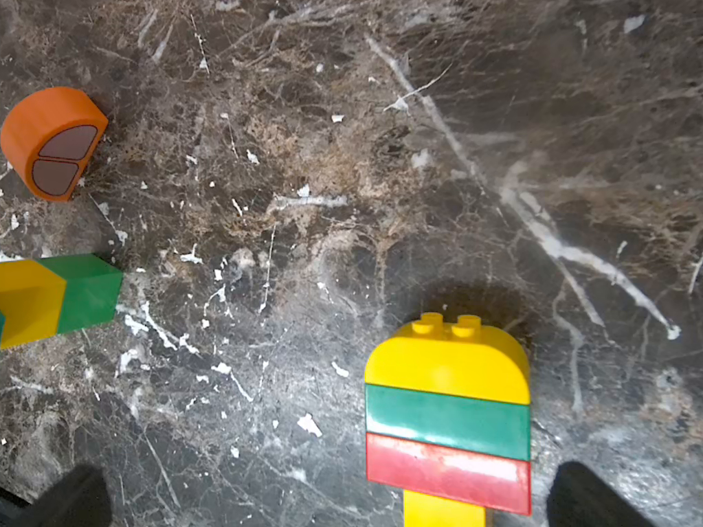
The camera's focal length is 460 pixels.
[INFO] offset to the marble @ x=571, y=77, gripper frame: right by 9.6 cm, then up by 5.4 cm, then forward by 13.0 cm
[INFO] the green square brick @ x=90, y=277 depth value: 27.2 cm
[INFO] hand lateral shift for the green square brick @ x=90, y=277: left by 14.2 cm
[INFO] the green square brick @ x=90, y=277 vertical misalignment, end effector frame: down by 5.9 cm
